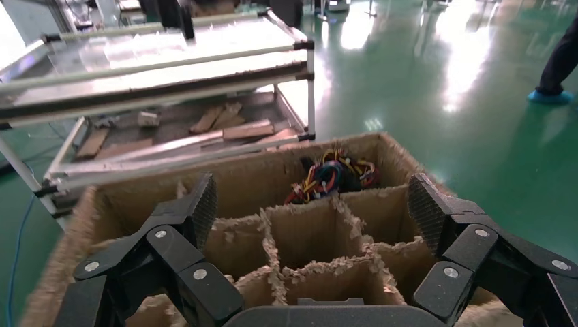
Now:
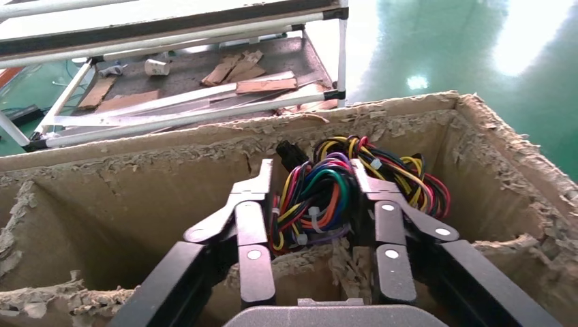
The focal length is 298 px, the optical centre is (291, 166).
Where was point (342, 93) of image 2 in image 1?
[312, 136]
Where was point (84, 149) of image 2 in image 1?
[207, 165]
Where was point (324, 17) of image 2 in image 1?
[296, 79]
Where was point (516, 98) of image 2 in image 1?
[450, 134]
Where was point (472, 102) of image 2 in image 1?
[385, 136]
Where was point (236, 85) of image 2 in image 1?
[222, 132]
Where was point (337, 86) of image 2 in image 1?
[308, 130]
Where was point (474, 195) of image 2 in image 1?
[390, 177]
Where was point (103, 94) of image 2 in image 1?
[100, 143]
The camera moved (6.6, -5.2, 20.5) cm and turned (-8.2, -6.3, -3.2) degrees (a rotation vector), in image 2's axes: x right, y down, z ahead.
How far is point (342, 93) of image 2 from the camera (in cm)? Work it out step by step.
Same point in image 1: (312, 136)
Lens distortion: small
With the camera's turn undone = (312, 136) rotated by (8.2, 6.3, 3.2) degrees = (349, 93)
Parallax in x = 349 - 342 = 7 px, too small to triangulate
Depth by eye ≈ 102.0 cm
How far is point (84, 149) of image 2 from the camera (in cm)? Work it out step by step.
Same point in image 1: (207, 165)
Lens distortion: small
With the camera's turn undone = (207, 165) rotated by (8.2, 6.3, 3.2) degrees = (242, 119)
Parallax in x = 242 - 84 = 158 px
Pixels from centre = 242 - 291 = -49 px
Depth = (focal length × move right - pixels from centre × move ahead) / parallax = (298 × 6.6 - (-49) × 20.5) / 158 = (1966.8 - (-1004.5)) / 158 = 2971.3 / 158 = 18.8 cm
